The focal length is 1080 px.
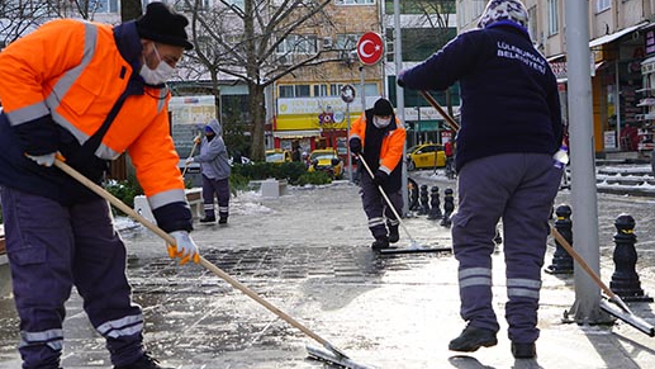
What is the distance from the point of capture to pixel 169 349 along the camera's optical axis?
5.71 metres

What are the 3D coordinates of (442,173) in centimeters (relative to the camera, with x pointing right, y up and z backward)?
(497, 49, -4663)

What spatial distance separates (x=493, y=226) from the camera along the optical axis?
5460 mm

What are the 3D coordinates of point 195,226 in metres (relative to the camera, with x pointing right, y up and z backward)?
(-2.08, -0.66, -16.99)

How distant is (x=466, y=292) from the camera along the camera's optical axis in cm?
549

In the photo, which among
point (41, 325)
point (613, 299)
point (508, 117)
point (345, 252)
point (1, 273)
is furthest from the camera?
point (345, 252)

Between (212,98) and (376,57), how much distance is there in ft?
48.1

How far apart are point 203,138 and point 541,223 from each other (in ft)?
47.8

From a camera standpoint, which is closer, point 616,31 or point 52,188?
point 52,188

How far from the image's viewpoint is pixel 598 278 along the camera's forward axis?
6.12 meters

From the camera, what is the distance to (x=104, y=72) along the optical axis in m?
4.65

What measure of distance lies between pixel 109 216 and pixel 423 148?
50784 millimetres

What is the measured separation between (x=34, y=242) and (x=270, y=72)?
3478 centimetres

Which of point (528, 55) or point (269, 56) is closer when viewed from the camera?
point (528, 55)

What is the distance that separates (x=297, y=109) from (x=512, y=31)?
63656 mm

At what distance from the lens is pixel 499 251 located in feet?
35.3

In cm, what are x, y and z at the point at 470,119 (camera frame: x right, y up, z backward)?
(74, 33, -556)

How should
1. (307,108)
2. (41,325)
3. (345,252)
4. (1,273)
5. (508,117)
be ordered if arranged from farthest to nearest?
(307,108)
(345,252)
(1,273)
(508,117)
(41,325)

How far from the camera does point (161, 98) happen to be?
16.2 ft

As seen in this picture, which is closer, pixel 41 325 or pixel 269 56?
pixel 41 325

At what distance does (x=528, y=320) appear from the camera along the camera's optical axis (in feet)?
17.3

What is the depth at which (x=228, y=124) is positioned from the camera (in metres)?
58.7

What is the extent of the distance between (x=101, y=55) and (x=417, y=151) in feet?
167
